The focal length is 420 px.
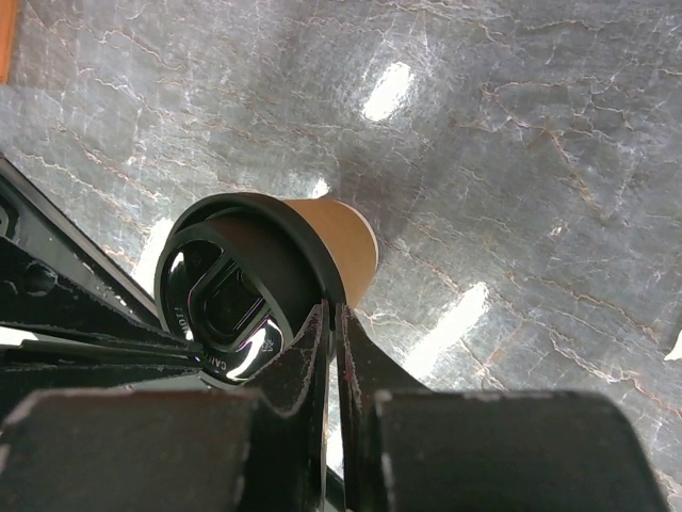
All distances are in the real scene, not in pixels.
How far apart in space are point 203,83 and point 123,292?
0.608 ft

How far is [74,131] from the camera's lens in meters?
0.317

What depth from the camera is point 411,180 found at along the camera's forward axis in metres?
0.226

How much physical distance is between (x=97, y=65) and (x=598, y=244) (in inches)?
13.24

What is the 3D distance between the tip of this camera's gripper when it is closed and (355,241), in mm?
63

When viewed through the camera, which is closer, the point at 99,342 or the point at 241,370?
the point at 99,342

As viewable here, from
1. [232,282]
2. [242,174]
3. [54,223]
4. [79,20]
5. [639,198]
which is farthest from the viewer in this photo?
[54,223]

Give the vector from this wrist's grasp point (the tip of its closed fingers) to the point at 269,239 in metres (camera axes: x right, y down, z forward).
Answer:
(-0.023, -0.027, 0.003)

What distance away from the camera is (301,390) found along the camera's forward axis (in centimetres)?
7.8

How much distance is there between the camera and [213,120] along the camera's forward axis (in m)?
0.265

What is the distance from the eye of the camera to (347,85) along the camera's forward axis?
227mm

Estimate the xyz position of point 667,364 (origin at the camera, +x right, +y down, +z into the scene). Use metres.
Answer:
(0.159, 0.052, 0.199)

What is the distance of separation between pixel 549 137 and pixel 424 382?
6.40 inches

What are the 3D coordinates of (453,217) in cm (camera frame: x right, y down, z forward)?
(6.1, -2.1, 22.2)

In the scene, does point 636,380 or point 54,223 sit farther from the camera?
point 54,223

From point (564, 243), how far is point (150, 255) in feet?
0.914

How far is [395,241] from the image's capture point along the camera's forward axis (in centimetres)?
23.8

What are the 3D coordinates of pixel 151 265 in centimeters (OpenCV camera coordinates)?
(-14.4, 0.6, 31.9)

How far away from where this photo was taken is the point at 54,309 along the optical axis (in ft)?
0.351

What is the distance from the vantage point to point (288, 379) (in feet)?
0.276

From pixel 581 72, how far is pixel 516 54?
0.096ft

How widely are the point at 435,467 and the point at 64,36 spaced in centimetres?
37.7

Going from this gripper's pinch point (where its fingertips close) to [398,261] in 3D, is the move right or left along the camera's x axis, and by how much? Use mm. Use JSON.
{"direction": "right", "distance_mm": 36}

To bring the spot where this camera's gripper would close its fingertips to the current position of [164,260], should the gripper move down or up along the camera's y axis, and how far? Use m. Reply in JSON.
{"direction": "up", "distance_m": 0.019}

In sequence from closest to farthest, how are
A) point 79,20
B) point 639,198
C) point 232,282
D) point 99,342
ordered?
point 99,342, point 232,282, point 639,198, point 79,20

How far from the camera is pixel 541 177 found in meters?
0.201
